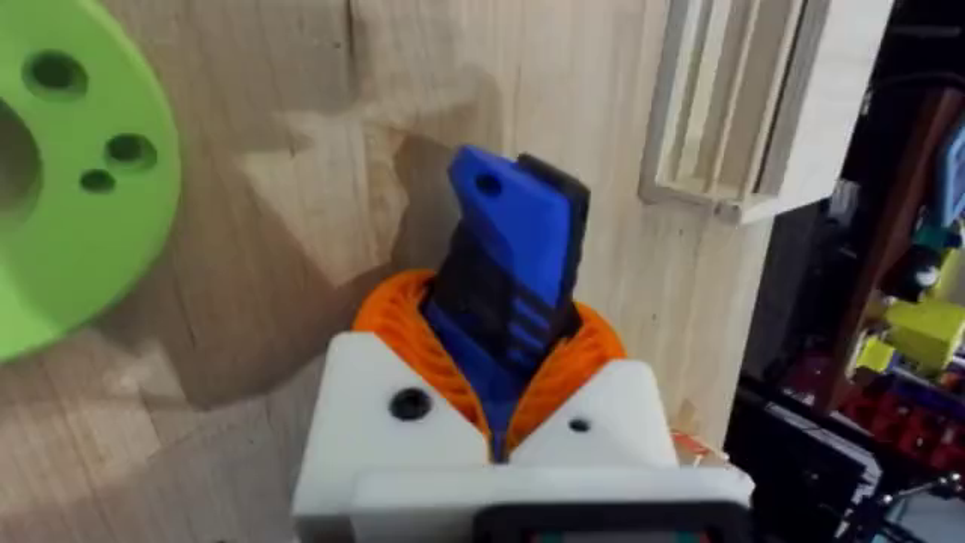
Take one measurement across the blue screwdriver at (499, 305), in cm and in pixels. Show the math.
Real size ≈ 5.0 cm
Edges: (426, 290), (577, 321)
Size in pixels = sqrt((577 - 426)^2 + (321 - 290)^2) = 154 px
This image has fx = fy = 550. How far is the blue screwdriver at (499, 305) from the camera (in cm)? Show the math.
Depth = focal length * real size / size in pixels = 550 * 5.0 / 154 = 17.9 cm
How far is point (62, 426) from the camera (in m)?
0.15
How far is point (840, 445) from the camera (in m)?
2.03
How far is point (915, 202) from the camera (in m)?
1.02
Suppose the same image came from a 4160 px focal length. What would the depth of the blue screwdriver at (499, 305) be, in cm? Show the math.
Depth = focal length * real size / size in pixels = 4160 * 5.0 / 154 = 135.1 cm
